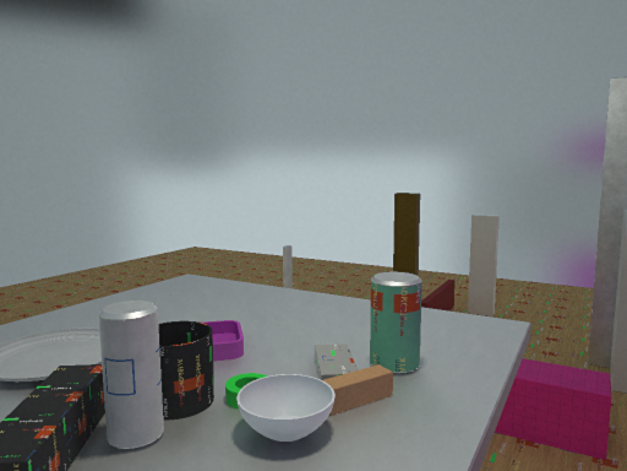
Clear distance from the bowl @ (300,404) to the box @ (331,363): 6 cm
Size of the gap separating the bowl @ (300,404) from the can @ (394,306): 13 cm
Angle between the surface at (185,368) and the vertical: 0°
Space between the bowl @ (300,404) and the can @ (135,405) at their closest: 7 cm
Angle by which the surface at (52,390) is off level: 0°
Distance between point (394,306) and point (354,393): 13 cm
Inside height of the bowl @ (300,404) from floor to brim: 3 cm
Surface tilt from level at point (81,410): 90°
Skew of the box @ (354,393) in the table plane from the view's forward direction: 58°
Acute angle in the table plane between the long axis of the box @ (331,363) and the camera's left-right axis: 85°
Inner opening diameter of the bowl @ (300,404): 9 cm
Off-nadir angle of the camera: 82°
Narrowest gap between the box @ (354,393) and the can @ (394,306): 4 cm
